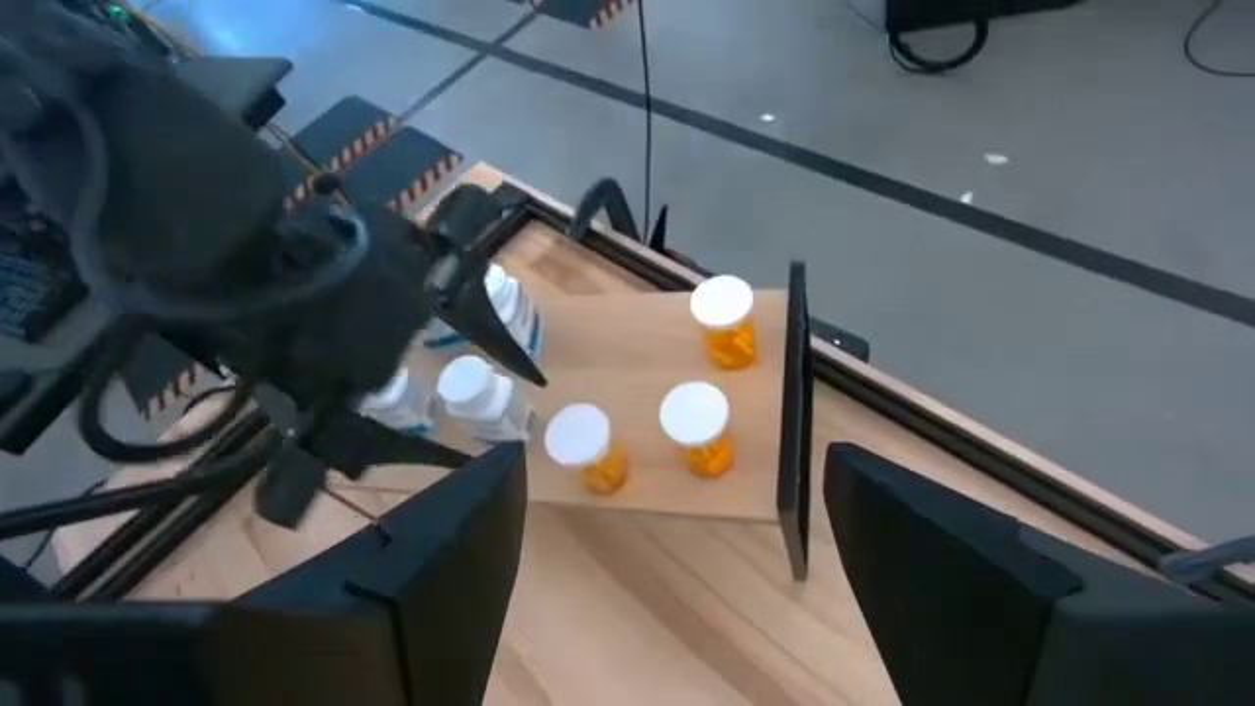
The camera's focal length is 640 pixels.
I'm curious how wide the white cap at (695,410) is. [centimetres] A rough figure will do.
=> I'd estimate 4 centimetres.
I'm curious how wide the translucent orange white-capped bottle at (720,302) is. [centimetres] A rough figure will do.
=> I'd estimate 4 centimetres.
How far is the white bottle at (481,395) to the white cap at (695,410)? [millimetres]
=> Best guess: 152 millimetres.
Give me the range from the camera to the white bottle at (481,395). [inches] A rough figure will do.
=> It's about 18 inches away.
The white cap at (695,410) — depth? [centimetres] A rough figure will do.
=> 41 centimetres, roughly.
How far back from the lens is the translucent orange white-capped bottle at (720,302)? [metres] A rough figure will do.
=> 0.45 metres.
